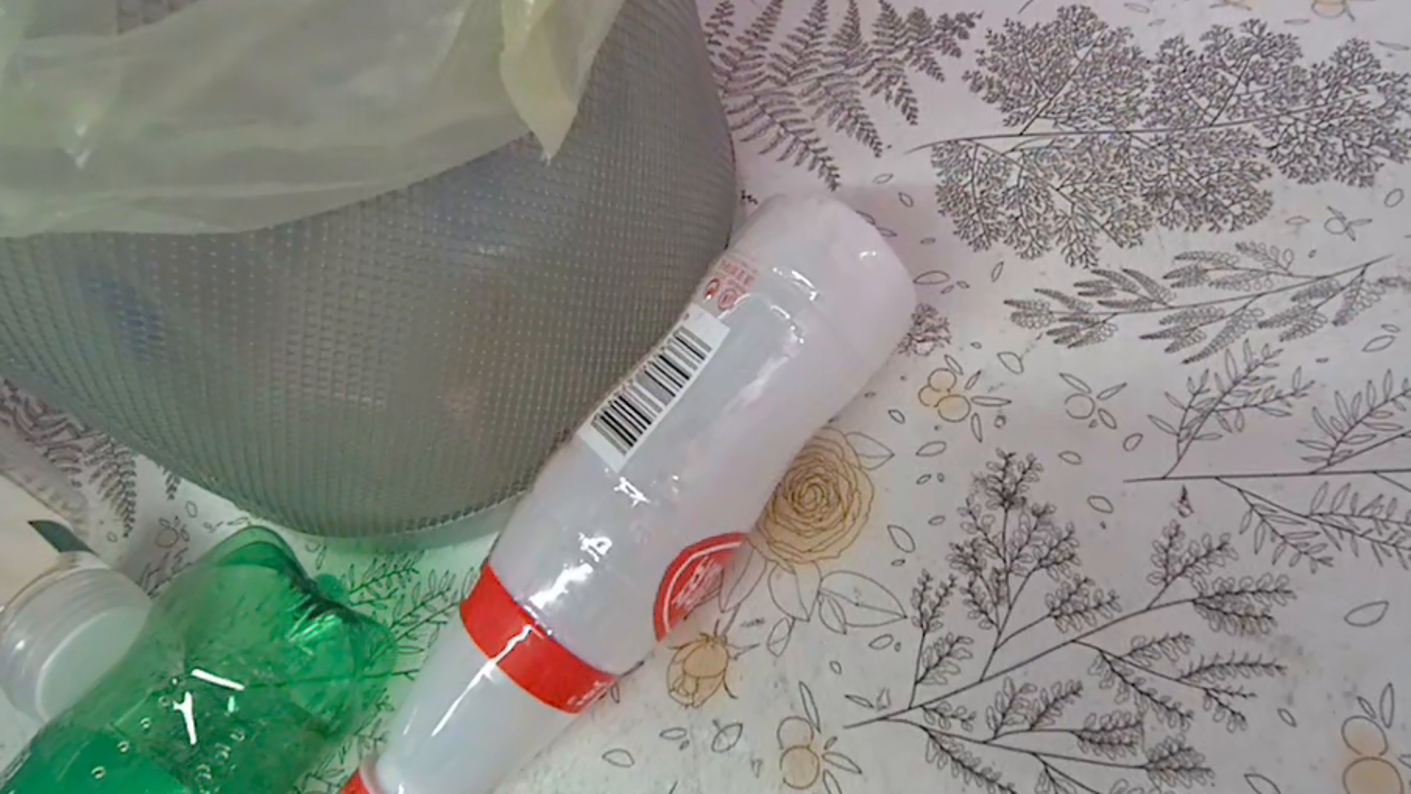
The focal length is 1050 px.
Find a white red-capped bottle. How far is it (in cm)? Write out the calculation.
Position in the image: (624, 535)
Opposite edges: (532, 485), (685, 613)
Size in pixels = √((685 - 532)² + (613 - 485)²) = 199 px
Real size ≈ 5.1 cm
Depth = focal length × real size / size in pixels = 1050 × 5.1 / 199 = 26.9 cm
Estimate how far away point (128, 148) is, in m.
0.15
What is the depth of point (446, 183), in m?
0.21
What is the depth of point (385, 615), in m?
0.33
